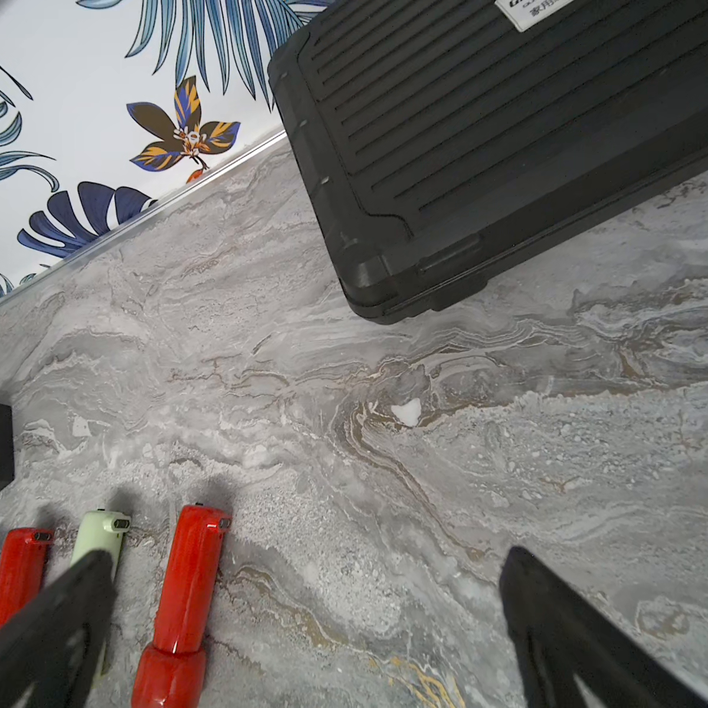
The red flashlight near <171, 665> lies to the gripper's left.
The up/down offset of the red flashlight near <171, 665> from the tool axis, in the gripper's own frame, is 0.209 m down.
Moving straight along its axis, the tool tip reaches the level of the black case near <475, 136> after 0.213 m.
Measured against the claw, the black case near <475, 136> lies right.
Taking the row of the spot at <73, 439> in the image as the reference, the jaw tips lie below it.
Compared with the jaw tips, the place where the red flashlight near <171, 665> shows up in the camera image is lower.
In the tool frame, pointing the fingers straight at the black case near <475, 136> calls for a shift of 0.100 m right and 0.087 m up.
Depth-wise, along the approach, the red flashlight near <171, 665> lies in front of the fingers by 0.086 m.
